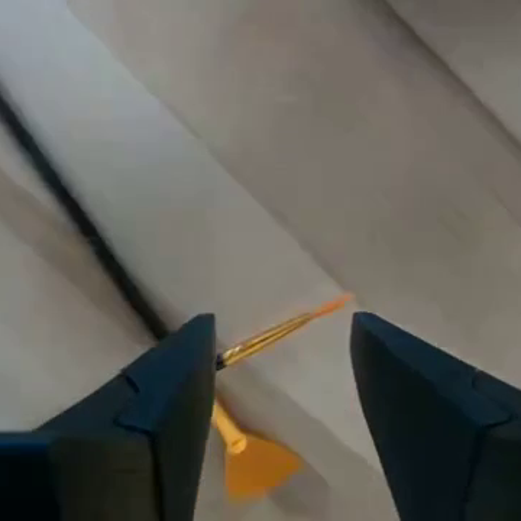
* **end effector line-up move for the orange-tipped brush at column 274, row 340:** Left by 0.4 cm / down by 1.4 cm
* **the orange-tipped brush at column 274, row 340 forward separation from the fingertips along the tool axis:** 2.2 cm
